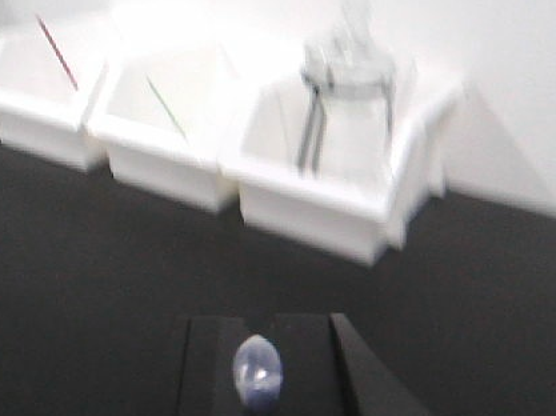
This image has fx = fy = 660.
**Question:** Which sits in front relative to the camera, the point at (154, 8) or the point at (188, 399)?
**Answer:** the point at (188, 399)

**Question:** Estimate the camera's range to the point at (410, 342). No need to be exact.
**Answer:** around 47 cm

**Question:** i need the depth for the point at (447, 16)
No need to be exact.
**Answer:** around 67 cm

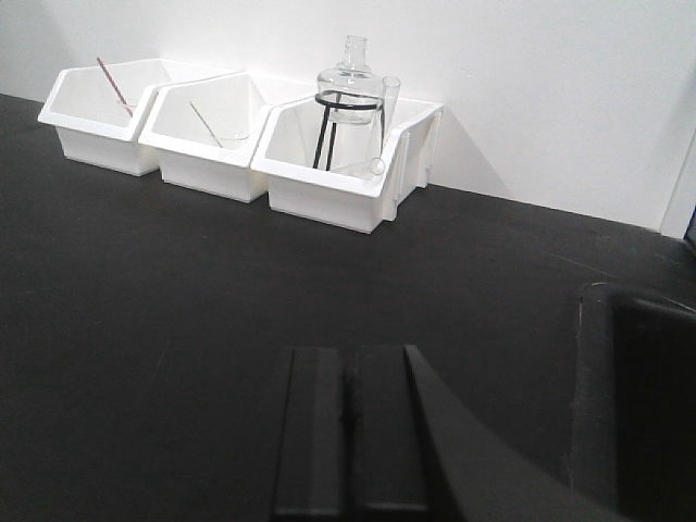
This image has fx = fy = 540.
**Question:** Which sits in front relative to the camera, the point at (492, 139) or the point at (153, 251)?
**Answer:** the point at (153, 251)

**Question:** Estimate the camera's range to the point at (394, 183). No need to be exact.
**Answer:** around 61 cm

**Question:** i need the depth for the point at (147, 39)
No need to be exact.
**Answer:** around 86 cm

